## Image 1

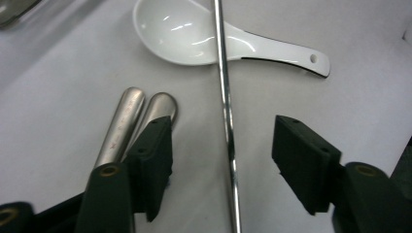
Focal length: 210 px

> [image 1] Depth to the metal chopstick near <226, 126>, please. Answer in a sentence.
The camera depth at the metal chopstick near <226, 126> is 0.135 metres.
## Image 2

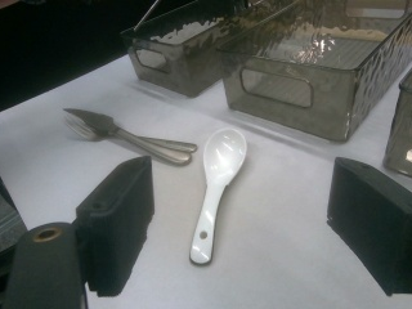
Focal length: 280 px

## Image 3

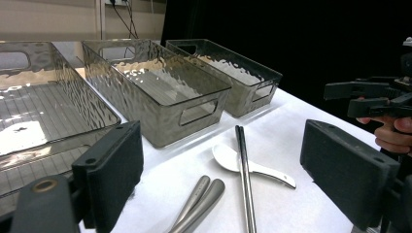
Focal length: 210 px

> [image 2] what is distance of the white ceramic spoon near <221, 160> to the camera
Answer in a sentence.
The camera is separated from the white ceramic spoon near <221, 160> by 0.279 metres.
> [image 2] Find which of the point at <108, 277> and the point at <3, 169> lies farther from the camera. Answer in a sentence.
Of the point at <108, 277> and the point at <3, 169>, the more remote from the camera is the point at <3, 169>.
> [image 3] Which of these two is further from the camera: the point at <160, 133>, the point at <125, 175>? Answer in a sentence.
Of the point at <160, 133> and the point at <125, 175>, the camera is farther from the point at <160, 133>.
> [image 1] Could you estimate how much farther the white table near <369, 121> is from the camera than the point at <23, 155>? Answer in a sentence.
The distance from the camera to the white table near <369, 121> exceeds that to the point at <23, 155> by 0.039 metres.
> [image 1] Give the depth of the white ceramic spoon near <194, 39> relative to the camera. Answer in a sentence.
The depth of the white ceramic spoon near <194, 39> is 0.134 metres.
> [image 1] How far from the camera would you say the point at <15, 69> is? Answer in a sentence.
The range from the camera to the point at <15, 69> is 0.121 metres.
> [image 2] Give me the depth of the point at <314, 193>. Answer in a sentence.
The point at <314, 193> lies at roughly 0.228 metres from the camera.
